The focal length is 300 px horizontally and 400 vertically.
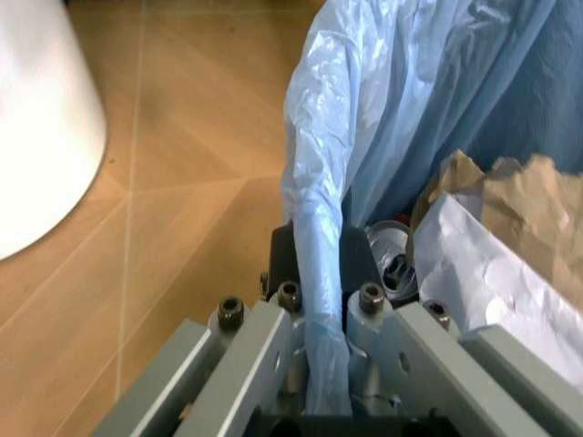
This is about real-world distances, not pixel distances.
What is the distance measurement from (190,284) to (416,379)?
0.417 metres

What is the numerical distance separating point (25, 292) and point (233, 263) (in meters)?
0.294

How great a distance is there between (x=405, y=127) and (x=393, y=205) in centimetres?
5.2

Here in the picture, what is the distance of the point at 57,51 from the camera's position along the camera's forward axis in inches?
15.09

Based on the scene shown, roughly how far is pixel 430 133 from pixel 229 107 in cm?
47.8

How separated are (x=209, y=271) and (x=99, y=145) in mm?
259

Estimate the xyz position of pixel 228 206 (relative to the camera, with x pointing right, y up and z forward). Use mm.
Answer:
(-105, 19, 509)

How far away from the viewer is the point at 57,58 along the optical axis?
0.383 metres

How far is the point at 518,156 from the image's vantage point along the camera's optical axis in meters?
0.186

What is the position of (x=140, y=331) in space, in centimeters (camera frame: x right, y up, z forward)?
(-20.9, -11.7, 41.3)

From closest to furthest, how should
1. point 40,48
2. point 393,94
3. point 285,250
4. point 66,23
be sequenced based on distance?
point 285,250, point 393,94, point 40,48, point 66,23

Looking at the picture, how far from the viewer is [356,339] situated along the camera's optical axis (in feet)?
0.298

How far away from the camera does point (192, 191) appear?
1.684 feet

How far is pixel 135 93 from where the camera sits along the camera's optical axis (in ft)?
1.926

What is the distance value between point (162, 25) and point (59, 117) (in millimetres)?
372

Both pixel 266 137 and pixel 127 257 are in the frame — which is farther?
pixel 266 137

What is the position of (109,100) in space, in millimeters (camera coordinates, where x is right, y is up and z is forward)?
(-352, 178, 572)

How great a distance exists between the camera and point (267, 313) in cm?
8.4

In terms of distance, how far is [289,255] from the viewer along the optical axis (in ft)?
0.367

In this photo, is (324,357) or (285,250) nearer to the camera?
(324,357)

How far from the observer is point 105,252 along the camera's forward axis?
451mm

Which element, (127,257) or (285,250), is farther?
(127,257)

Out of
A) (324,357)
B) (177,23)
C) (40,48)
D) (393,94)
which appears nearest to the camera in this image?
(324,357)
